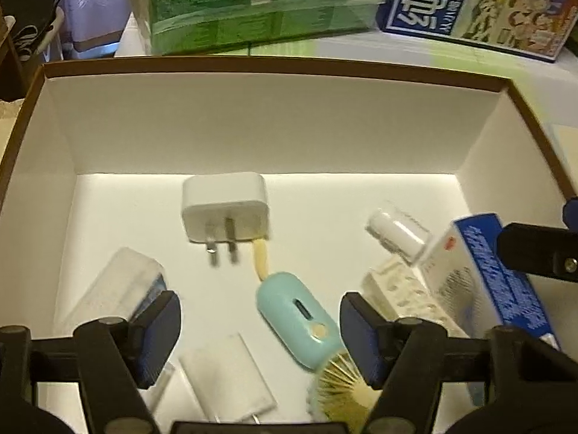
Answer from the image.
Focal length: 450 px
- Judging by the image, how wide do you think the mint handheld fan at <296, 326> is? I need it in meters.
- roughly 0.034 meters
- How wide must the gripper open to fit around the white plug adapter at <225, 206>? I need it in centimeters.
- roughly 5.9 centimeters
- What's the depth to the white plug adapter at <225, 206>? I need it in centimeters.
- roughly 29.4 centimeters
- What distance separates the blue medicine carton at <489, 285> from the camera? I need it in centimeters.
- roughly 25.2 centimeters
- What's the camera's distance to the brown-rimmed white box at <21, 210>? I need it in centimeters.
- roughly 23.3 centimeters
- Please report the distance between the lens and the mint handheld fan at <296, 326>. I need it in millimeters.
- roughly 266 millimeters
